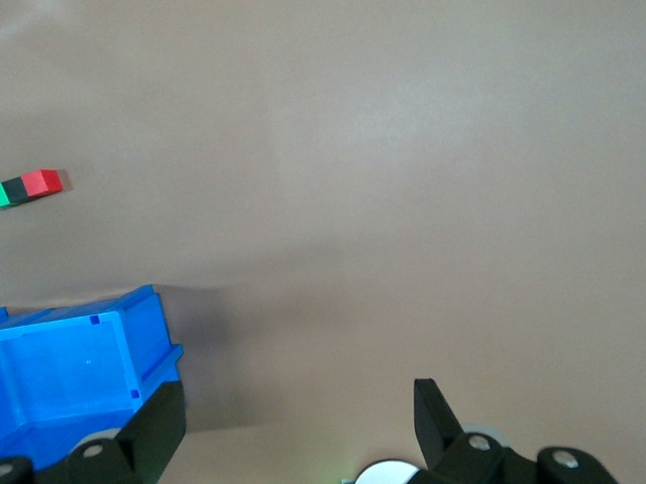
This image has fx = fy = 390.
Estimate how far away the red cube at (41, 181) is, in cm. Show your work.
Real size ~ 4.0 cm
Edge pixels: (38, 171), (46, 195)
Size in the image = sqrt((46 - 38)**2 + (195 - 171)**2) = 25 px
Distance from the camera = focal length * real size / size in the image = 390 * 4.0 / 25 = 62.4 cm
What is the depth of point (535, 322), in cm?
65.1
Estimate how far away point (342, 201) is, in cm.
63.6
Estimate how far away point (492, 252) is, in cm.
63.6
